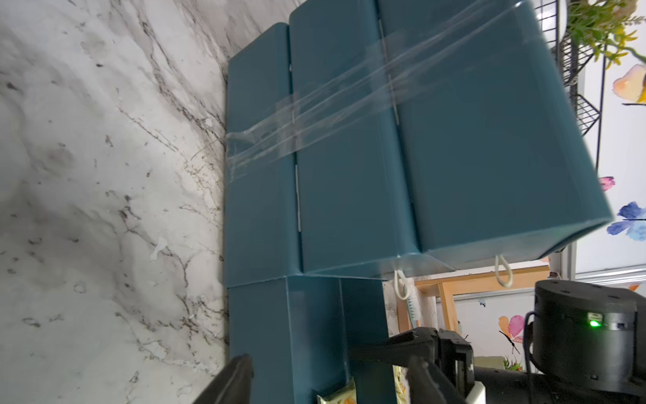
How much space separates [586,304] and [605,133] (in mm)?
582

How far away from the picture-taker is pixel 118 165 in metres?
0.17

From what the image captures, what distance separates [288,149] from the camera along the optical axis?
0.629 feet

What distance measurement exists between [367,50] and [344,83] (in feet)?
0.07

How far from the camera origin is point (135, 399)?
141 mm

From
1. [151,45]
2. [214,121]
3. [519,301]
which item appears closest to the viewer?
[151,45]

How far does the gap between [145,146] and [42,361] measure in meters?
0.12

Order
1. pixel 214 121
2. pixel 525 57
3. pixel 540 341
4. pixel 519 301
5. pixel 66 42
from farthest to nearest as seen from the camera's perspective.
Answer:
pixel 519 301 → pixel 214 121 → pixel 540 341 → pixel 66 42 → pixel 525 57

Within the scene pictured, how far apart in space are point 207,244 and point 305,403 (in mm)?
158

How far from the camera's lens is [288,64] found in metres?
0.22

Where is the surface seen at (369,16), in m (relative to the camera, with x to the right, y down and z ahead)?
(0.031, -0.113, 0.180)

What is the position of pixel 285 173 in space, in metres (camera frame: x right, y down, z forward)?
(-0.026, -0.018, 0.189)

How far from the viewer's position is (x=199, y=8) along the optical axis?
265 mm

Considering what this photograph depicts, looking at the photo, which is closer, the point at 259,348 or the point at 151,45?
the point at 259,348

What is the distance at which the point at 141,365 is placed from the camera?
0.15m

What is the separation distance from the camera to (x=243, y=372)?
0.08 meters

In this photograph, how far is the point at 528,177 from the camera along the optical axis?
11.4cm

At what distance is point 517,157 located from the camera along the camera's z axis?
4.64 inches

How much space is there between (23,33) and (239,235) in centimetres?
15.0

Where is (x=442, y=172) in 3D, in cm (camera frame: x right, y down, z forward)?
(6.0, -1.3, 13.4)

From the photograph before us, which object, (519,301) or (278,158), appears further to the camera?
(519,301)

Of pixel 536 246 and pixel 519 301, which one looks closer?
pixel 536 246

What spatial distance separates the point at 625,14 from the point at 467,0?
1.309 feet
